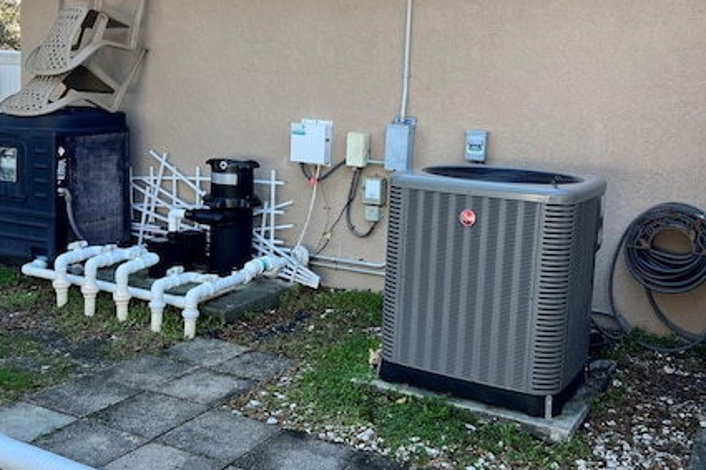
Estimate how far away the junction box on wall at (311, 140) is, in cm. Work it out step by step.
Edges: (311, 118), (311, 165)
True span ≈ 32.7 cm
Span in pixels = 165 - 118 = 47 px
Focal length ≈ 760 px
Depth = focal length * true span / span in pixels = 760 * 32.7 / 47 = 528.8 cm
